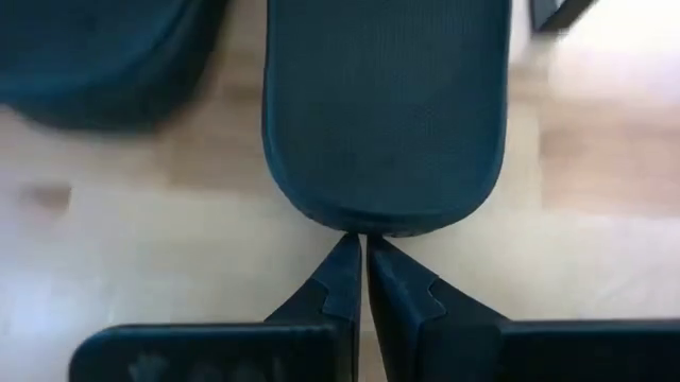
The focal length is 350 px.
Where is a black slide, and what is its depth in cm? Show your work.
Pixel: (386, 72)
Edges: (264, 117), (505, 117)
Size in pixels = 505 - 264 = 241 px
Actual size ≈ 7.0 cm
Distance from the camera = focal length * actual size / size in pixels = 350 * 7.0 / 241 = 10.2 cm
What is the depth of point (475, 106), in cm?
9.8
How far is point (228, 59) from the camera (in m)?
0.138
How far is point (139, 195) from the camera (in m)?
0.128
